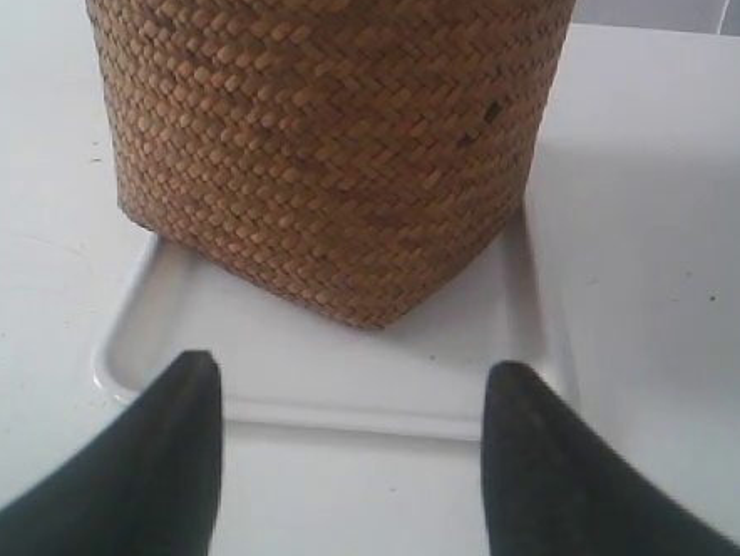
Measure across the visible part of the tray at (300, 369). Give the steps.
True size ≈ 18.8 cm
Opposite edges: (98, 355), (546, 323)
Size in pixels = √((546 − 98)² + (355 − 323)²) = 449 px
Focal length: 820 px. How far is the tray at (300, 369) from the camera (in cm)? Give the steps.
Distance = focal length × true size ÷ size in pixels = 820 × 18.8 ÷ 449 = 34.3 cm
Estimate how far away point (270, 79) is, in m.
0.269
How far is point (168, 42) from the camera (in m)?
0.273
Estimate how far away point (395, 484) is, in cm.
28.9
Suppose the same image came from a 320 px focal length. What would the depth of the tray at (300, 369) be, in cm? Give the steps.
Distance = focal length × true size ÷ size in pixels = 320 × 18.8 ÷ 449 = 13.4 cm
